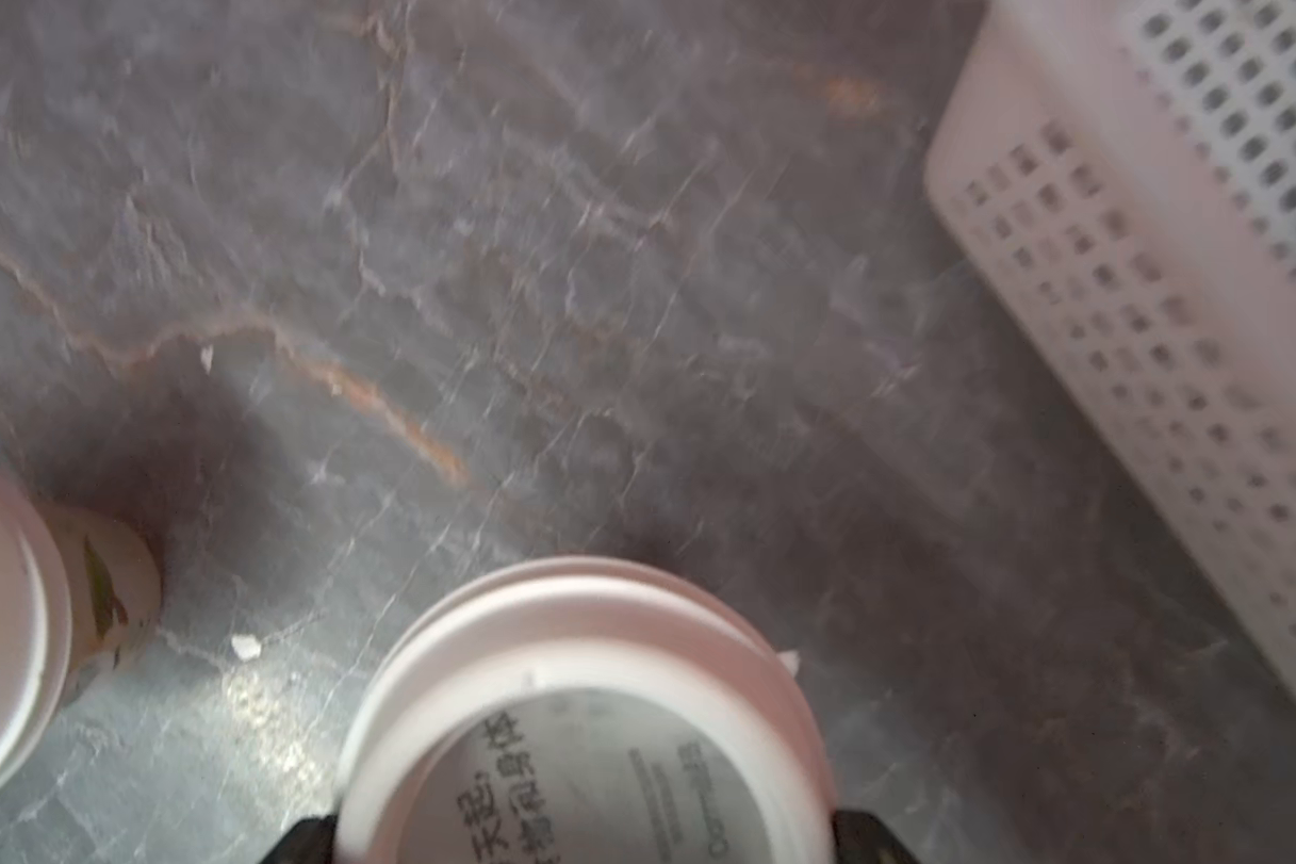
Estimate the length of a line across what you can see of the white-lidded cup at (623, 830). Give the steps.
Physical size ≈ 6.1 cm
Endpoints: (337, 830), (831, 830)
Size in the image = 831 − 337 = 494 px
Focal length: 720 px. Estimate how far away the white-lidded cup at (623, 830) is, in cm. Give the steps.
Distance from the camera = focal length × physical size / size in the image = 720 × 6.1 / 494 = 8.9 cm
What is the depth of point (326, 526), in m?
0.21
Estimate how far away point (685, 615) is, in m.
0.09
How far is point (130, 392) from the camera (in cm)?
21.3
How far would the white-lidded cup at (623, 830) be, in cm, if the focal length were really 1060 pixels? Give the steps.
Distance from the camera = focal length × physical size / size in the image = 1060 × 6.1 / 494 = 13.1 cm
